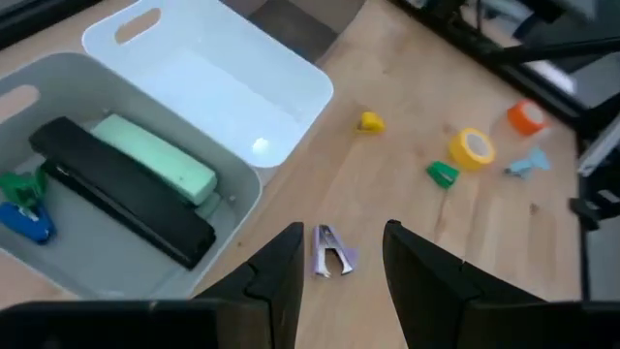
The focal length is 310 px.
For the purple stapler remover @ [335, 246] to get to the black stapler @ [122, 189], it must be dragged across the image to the left.
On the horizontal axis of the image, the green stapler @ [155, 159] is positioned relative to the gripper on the left.
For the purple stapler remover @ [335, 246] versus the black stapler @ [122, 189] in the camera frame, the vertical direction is down.
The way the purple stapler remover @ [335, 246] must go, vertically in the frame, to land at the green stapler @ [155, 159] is up.
